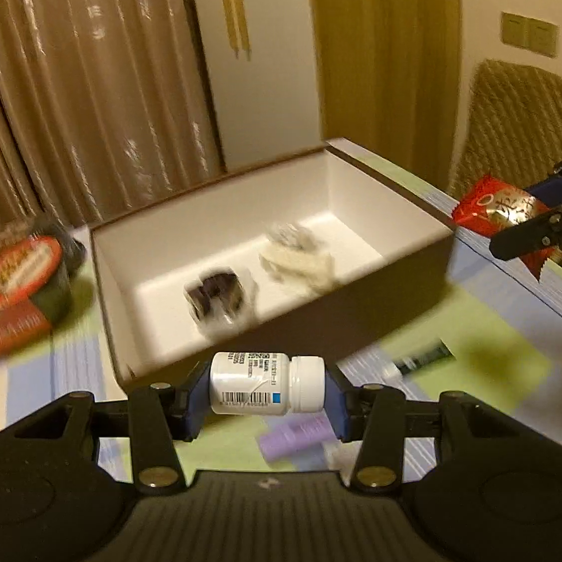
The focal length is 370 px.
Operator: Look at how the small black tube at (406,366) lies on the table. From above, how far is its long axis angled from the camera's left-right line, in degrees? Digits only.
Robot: 23
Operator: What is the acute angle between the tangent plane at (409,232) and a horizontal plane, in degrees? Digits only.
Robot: 90
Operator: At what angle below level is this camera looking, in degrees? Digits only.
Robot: 43
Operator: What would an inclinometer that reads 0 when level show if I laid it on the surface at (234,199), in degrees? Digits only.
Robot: 88
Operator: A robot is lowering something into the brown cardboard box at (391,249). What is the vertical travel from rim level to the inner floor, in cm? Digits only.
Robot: 11.1
